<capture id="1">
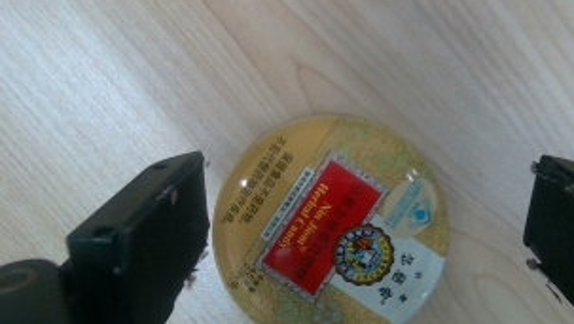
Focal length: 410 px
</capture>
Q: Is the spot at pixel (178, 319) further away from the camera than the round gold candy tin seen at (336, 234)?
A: yes
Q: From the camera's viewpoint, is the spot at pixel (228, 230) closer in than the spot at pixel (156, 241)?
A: no
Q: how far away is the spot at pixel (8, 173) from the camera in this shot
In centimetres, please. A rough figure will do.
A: Roughly 15 cm.
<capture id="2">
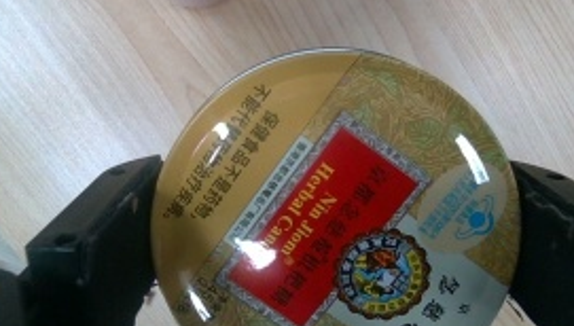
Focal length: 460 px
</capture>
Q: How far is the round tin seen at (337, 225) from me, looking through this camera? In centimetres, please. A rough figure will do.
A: It's about 8 cm away.
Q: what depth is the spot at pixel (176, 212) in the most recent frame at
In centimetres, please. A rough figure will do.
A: About 8 cm from the camera.
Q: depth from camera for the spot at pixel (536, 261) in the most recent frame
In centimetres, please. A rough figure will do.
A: About 8 cm from the camera.
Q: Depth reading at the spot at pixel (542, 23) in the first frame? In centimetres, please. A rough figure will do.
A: Around 14 cm.
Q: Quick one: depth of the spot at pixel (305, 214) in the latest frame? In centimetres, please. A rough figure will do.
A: 8 cm, roughly.
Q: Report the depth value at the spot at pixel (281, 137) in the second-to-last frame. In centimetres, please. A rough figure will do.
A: 12 cm from the camera.
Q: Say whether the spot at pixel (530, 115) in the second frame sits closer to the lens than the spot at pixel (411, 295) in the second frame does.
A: no
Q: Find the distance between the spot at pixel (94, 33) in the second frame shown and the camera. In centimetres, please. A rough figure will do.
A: Somewhere near 23 cm.
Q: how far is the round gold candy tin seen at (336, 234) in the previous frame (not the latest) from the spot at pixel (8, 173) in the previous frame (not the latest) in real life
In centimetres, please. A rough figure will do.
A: Best guess: 11 cm.
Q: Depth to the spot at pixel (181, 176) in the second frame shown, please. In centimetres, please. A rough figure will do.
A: Depth: 8 cm.
